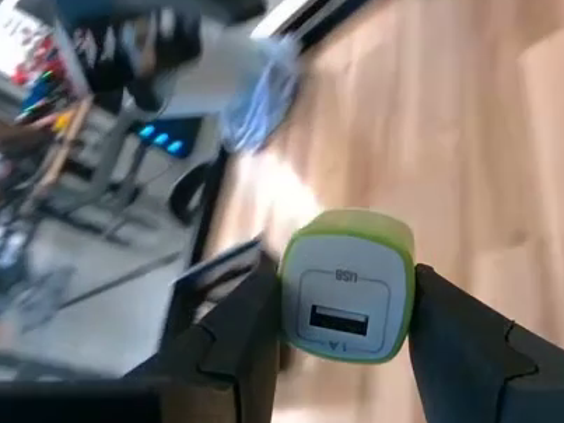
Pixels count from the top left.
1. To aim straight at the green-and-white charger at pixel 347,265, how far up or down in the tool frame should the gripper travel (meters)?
up by 0.014
